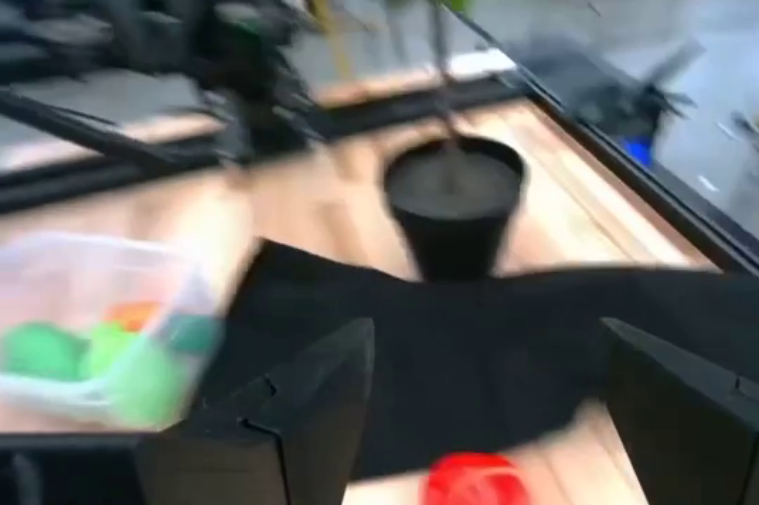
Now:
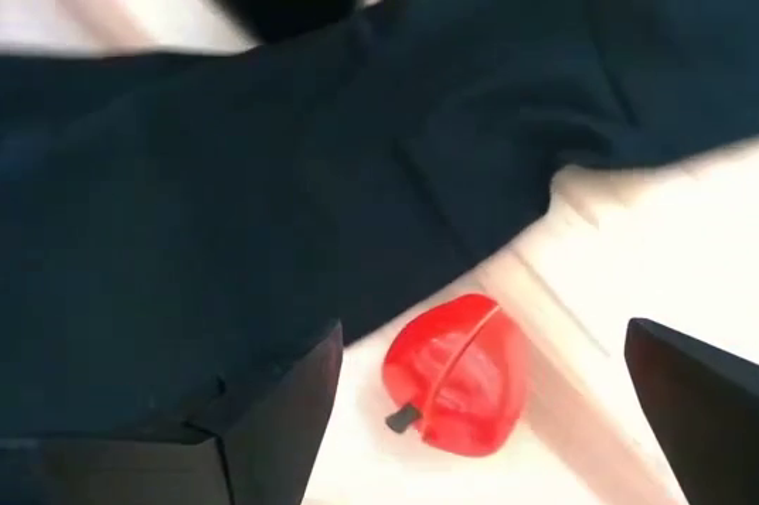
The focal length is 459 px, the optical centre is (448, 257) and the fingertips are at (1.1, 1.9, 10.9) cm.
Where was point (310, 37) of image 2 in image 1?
[454, 283]
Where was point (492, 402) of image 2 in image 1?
out of view
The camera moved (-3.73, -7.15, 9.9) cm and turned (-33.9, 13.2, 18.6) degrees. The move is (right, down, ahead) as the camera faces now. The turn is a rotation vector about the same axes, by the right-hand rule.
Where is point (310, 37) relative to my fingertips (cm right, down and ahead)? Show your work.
Same point in image 1: (454, 283)
Lens distortion: small
With the camera's turn undone = (454, 283) rotated by (33.9, -13.2, -18.6) degrees = (296, 2)
Shift in y = 2 - 37 = -35 px
Pixels from centre = 2 - 257 = -255 px
Depth = (focal length × move down - pixels from centre × move ahead) / shift = (459 × (-7.15) - (-255) × 9.9) / (-35) = (-3281.85 - (-2524.5)) / (-35) = -757.35 / (-35) = 21.6 cm
Right of the camera = (x - centre x) × depth / focal length = (310 - 448) × 21.6 / 459 = -6.5 cm
Down from the camera = (y - centre y) × depth / focal length = (37 - 257) × 21.6 / 459 = -10.4 cm
Offset = (right, down, depth) - fingertips = (-6.5, -10.4, 21.6) - (1.1, 1.9, 10.9) = (-7.6, -12.3, 10.7) cm
Would closing now pinch that exact spot? no
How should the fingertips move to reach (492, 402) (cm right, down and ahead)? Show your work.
Same point in image 1: out of view, so can't triangulate
Depth ≈ 16.3 cm
Right of the camera = (x - centre x) × depth / focal length = (492 - 448) × 16.3 / 459 = 1.6 cm
Down from the camera = (y - centre y) × depth / focal length = (402 - 257) × 16.3 / 459 = 5.1 cm
Offset = (right, down, depth) - fingertips = (1.6, 5.1, 16.3) - (1.1, 1.9, 10.9) = (0.5, 3.2, 5.4) cm
Would closing now pinch that exact spot? no
